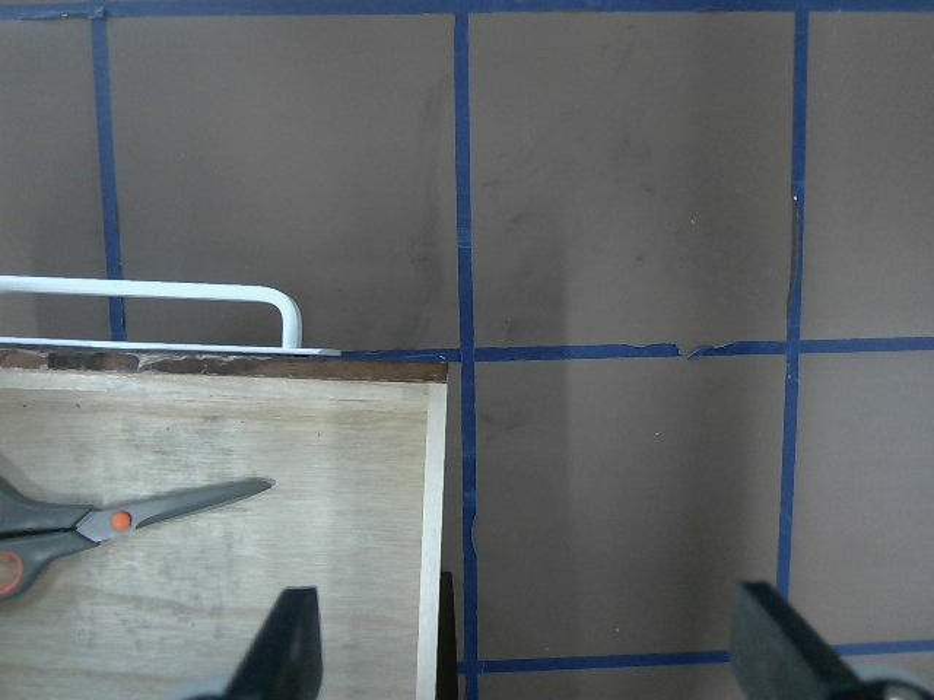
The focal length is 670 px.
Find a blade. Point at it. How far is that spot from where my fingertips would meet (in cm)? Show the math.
Where the fingertips would meet: pixel (521, 599), depth ≈ 16.0 cm
Blade: pixel (102, 525), depth ≈ 34.9 cm
Forward = object depth − fingertip depth = 34.9 − 16.0 = 18.9 cm
Right of the fingertips ≈ -20.4 cm
Down from the fingertips ≈ 3.3 cm
Total distance = √(forward² + right² + down²) = √(18.9² + (-20.4)² + 3.3²) = 28.0 cm
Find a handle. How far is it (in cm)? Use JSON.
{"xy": [10, 283], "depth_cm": 31.9}
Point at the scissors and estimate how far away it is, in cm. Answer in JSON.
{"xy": [40, 533], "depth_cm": 34.6}
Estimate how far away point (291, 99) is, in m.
0.46
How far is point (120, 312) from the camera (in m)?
0.47
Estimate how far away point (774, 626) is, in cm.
12.5
